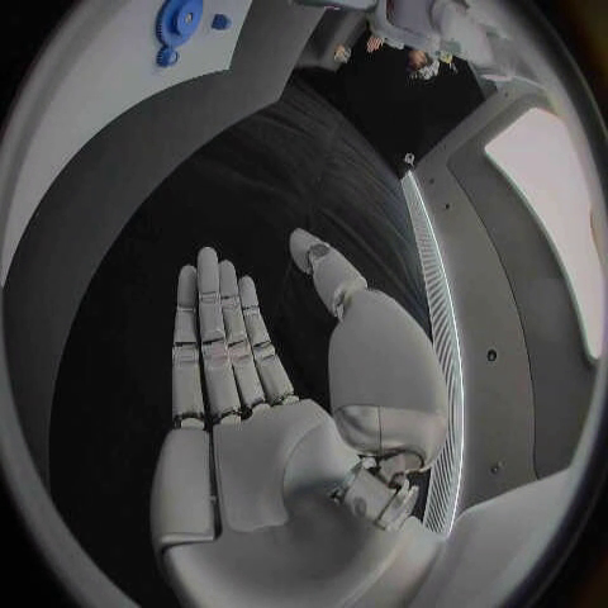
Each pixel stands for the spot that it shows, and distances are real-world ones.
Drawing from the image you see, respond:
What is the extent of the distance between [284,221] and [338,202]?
0.552 meters

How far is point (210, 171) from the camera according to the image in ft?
2.047

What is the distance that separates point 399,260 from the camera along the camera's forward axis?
1.488 m

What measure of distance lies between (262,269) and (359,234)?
0.818 metres

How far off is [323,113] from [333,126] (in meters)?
0.196

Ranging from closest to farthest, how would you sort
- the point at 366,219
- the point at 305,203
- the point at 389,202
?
1. the point at 305,203
2. the point at 366,219
3. the point at 389,202

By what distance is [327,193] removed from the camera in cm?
106.6

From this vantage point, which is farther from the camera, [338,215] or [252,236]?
[338,215]

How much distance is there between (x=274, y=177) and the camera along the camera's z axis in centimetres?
82.6

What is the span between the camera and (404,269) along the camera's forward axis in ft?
4.961

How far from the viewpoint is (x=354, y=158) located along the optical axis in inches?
60.99

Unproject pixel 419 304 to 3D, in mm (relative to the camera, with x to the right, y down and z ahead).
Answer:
(1277, 10, 1550)

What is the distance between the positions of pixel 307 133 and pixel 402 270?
4.347ft

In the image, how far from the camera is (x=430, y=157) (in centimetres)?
213.5

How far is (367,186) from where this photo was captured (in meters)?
1.520

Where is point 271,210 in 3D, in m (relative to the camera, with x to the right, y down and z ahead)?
(-0.132, -0.351, 0.756)

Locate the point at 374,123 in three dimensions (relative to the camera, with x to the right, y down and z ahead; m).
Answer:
(1.204, -2.329, 2.008)

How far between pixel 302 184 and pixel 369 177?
3.817ft

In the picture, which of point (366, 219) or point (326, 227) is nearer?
point (326, 227)

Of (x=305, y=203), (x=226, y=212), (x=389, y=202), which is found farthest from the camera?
(x=389, y=202)

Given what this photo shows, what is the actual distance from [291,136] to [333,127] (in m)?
0.916

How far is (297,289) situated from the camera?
0.707 meters

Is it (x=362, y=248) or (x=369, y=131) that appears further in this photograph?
(x=369, y=131)
